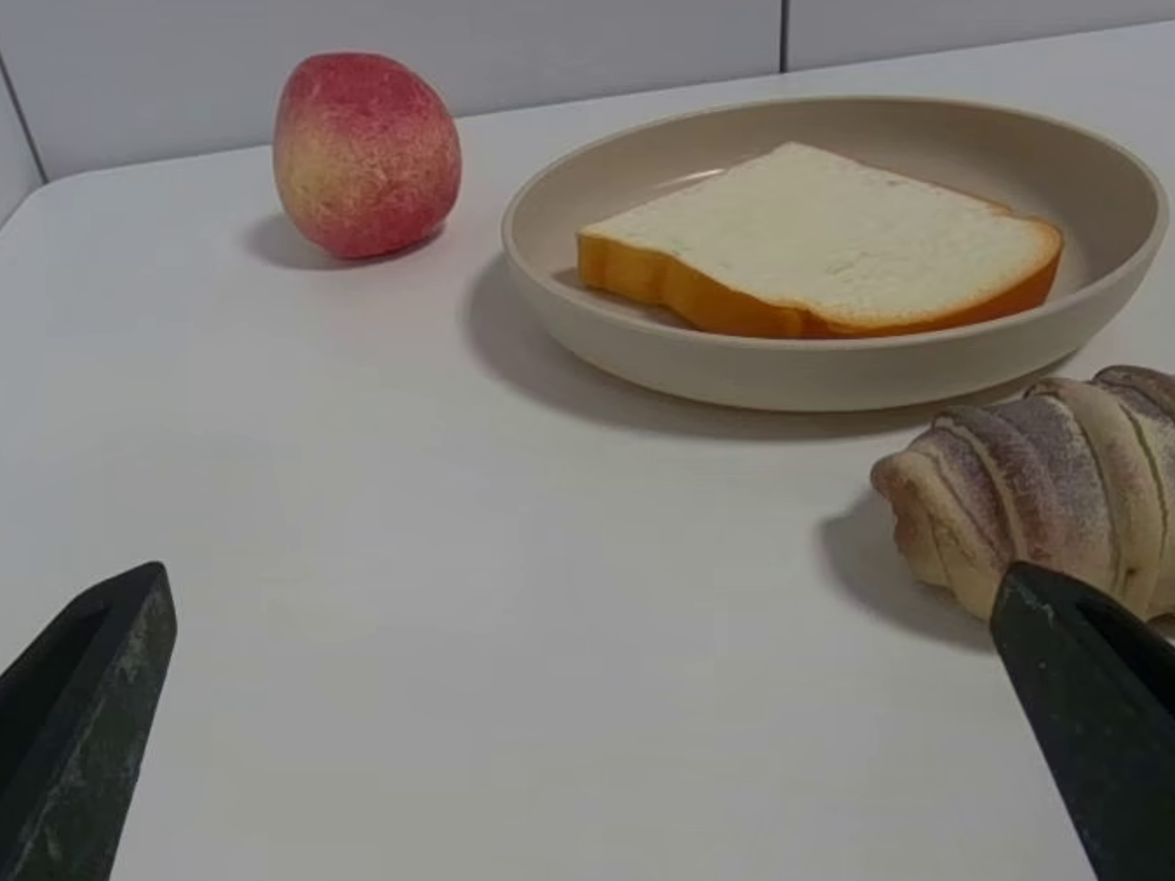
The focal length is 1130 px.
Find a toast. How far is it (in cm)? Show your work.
Location: (820, 244)
Endpoints: (577, 240), (1062, 240)
Apparent size = 1062 - 577 = 485 px
Real size: about 15.4 cm
Distance = focal length * real size / apparent size = 1130 * 15.4 / 485 = 35.9 cm
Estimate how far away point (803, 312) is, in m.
0.33
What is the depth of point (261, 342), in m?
0.42
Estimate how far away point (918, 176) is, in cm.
42.9
